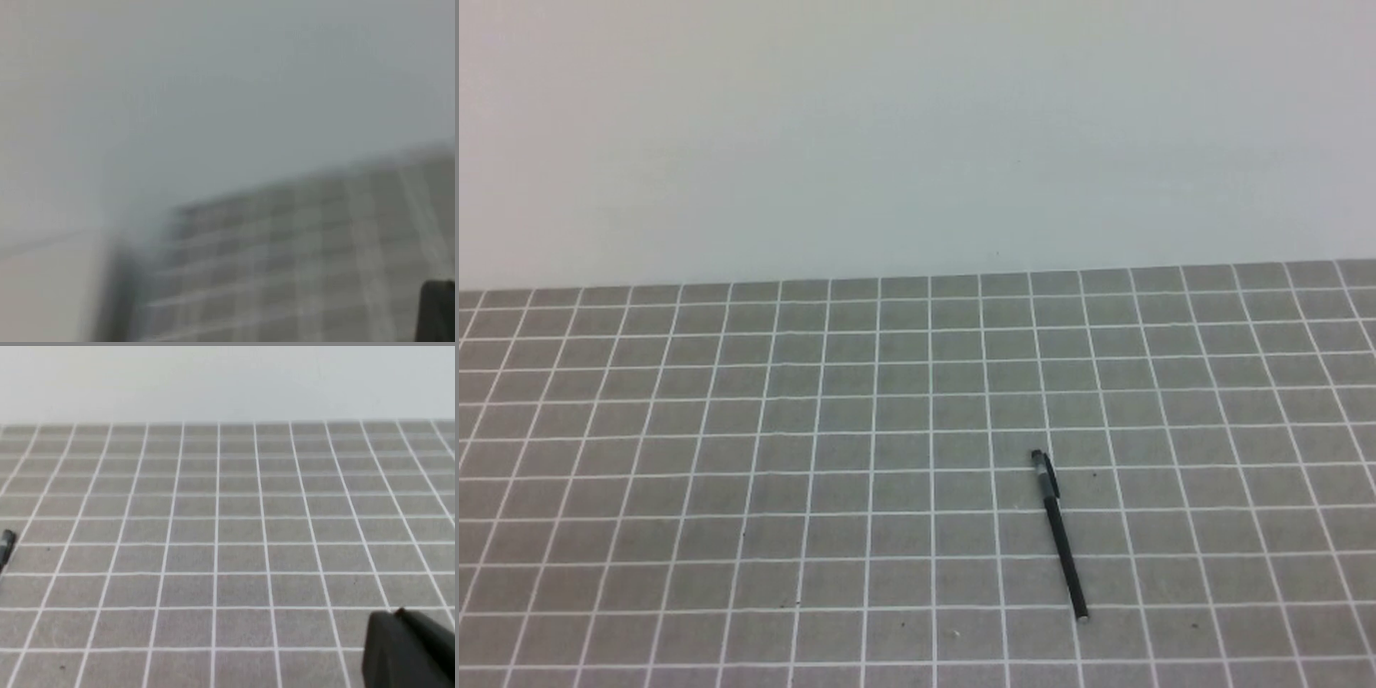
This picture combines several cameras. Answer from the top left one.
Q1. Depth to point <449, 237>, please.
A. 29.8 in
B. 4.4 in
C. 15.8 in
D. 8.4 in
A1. C

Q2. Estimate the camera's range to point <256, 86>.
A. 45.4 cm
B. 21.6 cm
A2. A

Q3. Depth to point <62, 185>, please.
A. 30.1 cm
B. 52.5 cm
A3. B

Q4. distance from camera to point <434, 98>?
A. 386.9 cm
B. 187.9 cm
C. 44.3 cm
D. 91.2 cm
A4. C

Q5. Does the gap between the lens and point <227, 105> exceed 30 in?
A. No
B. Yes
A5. A

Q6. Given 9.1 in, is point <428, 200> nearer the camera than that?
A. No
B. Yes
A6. A

